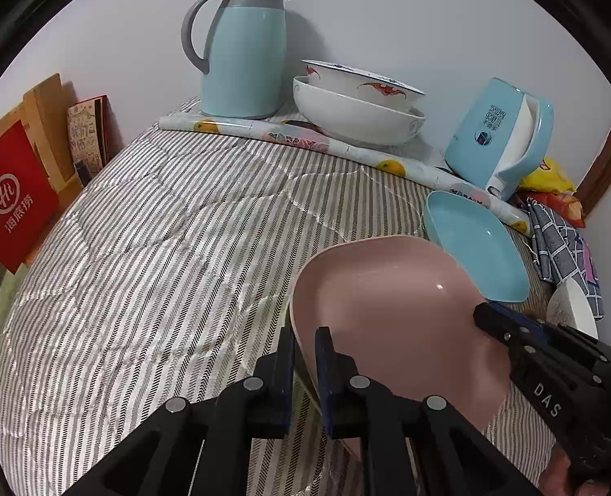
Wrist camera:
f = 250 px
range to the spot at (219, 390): 0.128 metres
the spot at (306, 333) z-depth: 0.120 metres
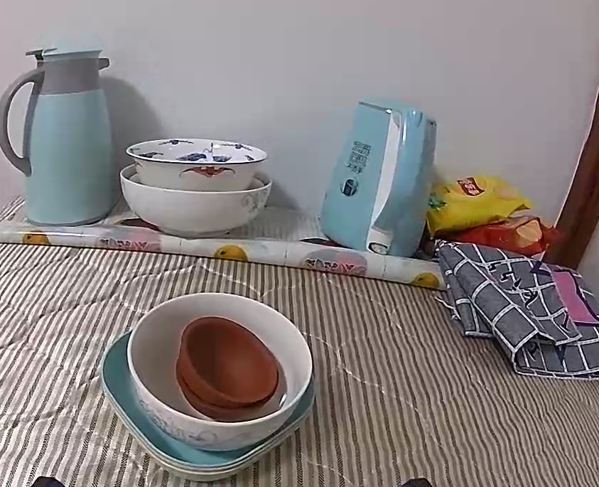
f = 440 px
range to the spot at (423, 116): 0.486 metres
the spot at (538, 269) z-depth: 0.545 metres
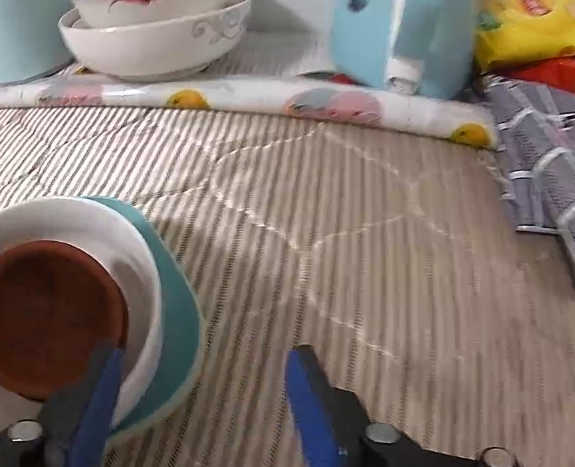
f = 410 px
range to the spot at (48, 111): 0.351 metres
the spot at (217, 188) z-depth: 0.291 metres
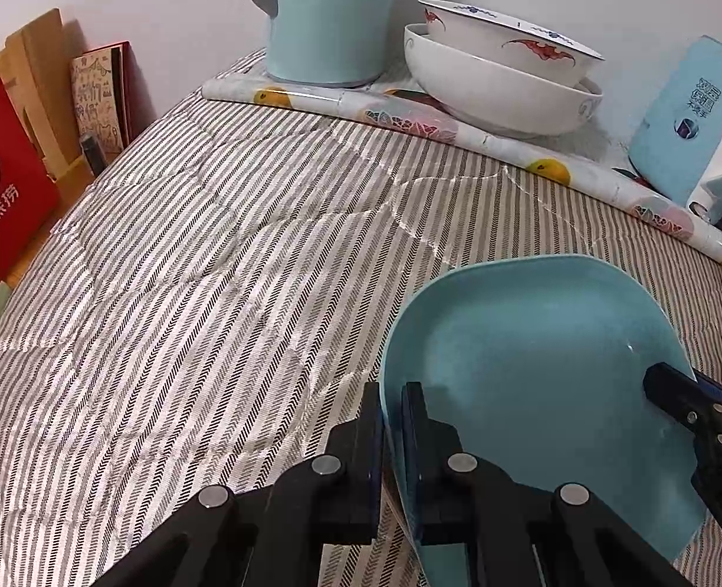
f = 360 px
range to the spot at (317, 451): 0.151 metres
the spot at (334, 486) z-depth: 0.075 metres
